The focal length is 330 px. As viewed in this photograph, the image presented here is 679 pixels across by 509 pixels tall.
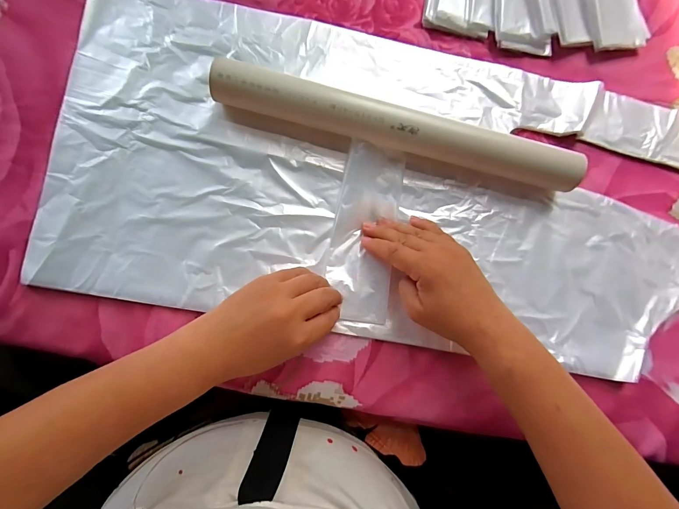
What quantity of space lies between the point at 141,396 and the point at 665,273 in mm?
497

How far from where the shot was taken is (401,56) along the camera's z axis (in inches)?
13.74

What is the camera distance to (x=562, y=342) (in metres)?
0.34

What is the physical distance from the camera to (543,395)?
251mm

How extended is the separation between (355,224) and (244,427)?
0.752 ft

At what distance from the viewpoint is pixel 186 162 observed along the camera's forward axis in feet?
1.06

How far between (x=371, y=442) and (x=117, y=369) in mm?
268

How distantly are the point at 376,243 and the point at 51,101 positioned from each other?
1.093 feet

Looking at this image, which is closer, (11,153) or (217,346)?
(217,346)

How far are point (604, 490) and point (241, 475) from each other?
27.6 centimetres

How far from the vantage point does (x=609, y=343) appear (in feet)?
1.10

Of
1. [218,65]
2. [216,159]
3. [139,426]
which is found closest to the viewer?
[139,426]

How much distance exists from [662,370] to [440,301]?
27.5cm

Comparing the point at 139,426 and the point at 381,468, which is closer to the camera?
the point at 139,426

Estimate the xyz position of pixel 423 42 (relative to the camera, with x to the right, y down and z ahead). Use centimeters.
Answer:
(9.0, -22.7, 35.7)

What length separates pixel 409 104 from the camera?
34.5cm

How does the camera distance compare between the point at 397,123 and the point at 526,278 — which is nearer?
the point at 397,123

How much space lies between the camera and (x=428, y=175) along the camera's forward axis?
0.34m

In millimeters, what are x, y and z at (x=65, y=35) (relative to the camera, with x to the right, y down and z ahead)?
(-264, -211, 322)

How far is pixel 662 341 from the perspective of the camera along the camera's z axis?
0.35 meters

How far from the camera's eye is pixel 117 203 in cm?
31.3

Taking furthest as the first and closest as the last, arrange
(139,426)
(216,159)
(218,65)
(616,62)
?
(616,62)
(216,159)
(218,65)
(139,426)

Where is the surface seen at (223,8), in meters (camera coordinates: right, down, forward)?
(-0.116, -0.247, 0.336)
